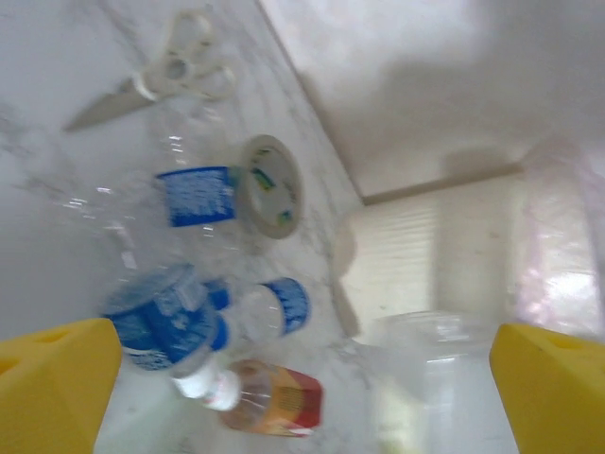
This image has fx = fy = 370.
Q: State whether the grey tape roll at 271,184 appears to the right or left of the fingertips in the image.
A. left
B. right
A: A
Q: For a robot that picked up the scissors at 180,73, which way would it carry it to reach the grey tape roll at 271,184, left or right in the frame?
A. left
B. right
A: B
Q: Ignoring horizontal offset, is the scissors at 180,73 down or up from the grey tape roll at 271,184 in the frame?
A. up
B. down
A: A
